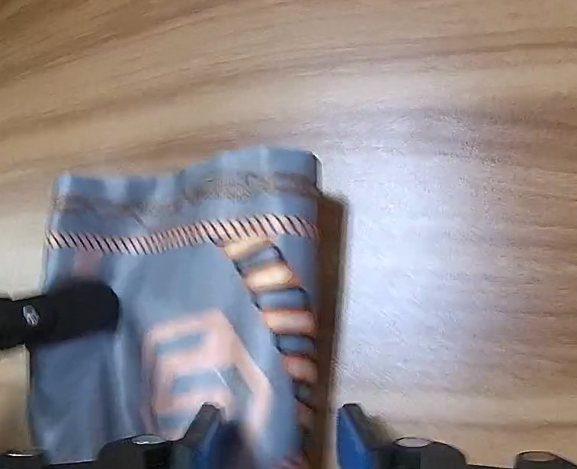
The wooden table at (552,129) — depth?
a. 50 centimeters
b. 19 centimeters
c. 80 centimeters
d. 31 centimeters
b
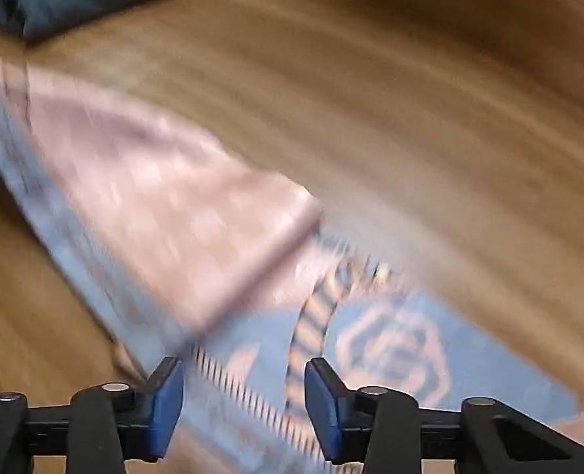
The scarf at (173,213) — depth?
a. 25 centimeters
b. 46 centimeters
a
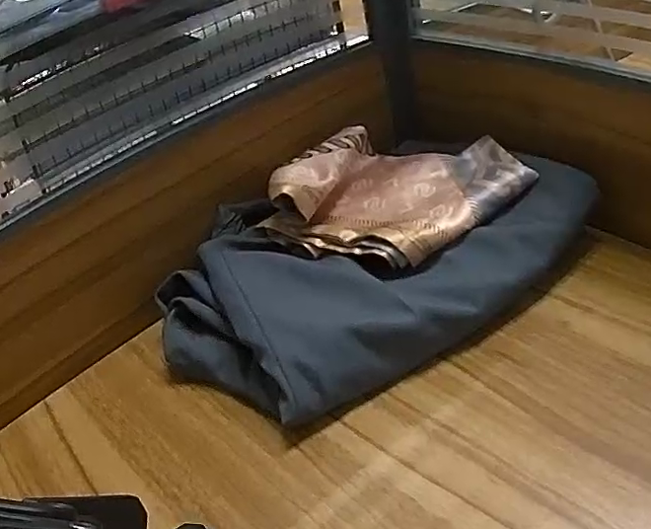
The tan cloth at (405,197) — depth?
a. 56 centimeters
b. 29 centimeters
a
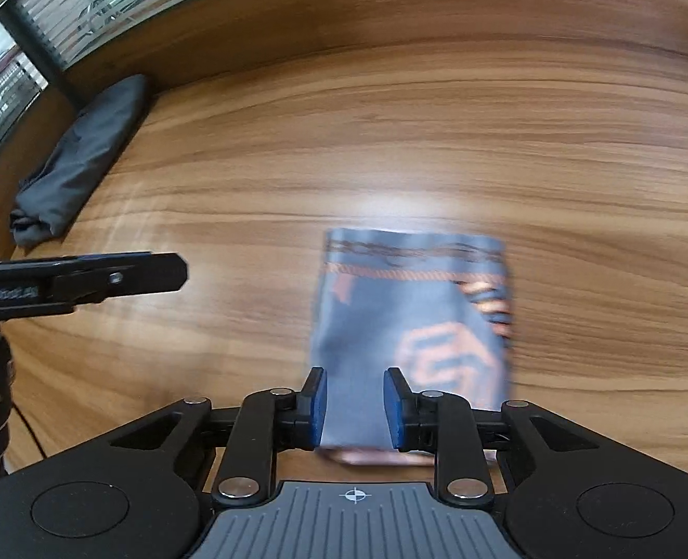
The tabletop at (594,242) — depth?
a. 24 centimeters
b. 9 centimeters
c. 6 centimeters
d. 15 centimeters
a
